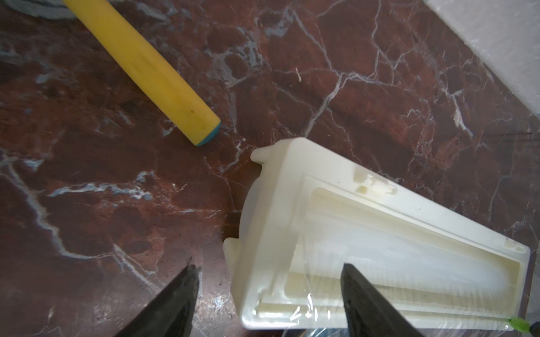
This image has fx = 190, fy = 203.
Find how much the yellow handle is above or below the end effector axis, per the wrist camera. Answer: 8.5 centimeters up
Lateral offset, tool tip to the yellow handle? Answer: 7.0 centimeters left
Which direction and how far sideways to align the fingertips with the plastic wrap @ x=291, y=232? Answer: 1.1 centimeters right
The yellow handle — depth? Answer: about 11.2 centimeters
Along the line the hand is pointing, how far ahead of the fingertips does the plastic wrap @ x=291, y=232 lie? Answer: about 0.9 centimeters
